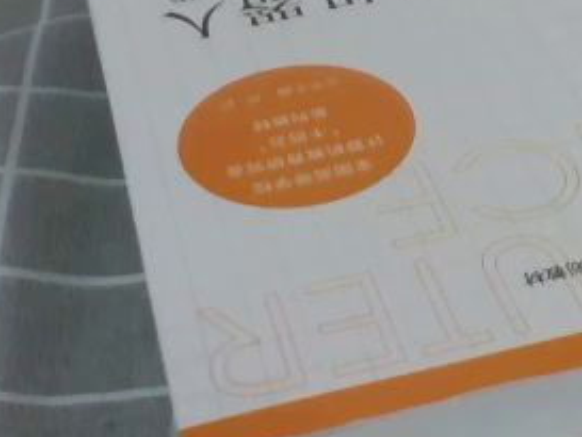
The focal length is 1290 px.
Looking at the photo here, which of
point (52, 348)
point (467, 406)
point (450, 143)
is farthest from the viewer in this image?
point (52, 348)

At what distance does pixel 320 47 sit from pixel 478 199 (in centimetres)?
6.5

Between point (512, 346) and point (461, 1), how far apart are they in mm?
112

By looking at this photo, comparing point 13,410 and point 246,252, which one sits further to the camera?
point 13,410

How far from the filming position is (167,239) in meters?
0.244

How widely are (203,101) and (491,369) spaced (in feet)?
0.325

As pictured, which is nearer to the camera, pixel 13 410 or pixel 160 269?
pixel 160 269

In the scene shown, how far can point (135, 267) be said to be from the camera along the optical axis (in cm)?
31.7

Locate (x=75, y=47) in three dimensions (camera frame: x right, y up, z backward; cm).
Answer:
(-6.6, 5.2, -39.5)

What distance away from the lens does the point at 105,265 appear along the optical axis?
1.043 feet

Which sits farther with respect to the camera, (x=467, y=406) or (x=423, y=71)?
(x=423, y=71)

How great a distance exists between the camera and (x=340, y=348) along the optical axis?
0.219m

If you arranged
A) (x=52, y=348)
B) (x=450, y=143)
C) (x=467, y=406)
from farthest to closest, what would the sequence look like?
1. (x=52, y=348)
2. (x=450, y=143)
3. (x=467, y=406)

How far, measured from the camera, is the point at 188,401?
0.213 m

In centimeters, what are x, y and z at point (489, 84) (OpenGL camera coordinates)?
(4.2, 2.9, -27.4)

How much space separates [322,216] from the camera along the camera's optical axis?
24.6cm

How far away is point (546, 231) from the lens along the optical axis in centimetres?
23.6

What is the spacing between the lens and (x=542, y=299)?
223 millimetres

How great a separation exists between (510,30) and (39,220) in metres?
0.129

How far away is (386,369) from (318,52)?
99mm

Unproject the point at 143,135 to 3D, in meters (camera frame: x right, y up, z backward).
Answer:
(-0.031, 0.018, -0.273)

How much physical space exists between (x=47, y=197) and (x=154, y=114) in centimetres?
7.2

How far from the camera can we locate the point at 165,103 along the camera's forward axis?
0.281m
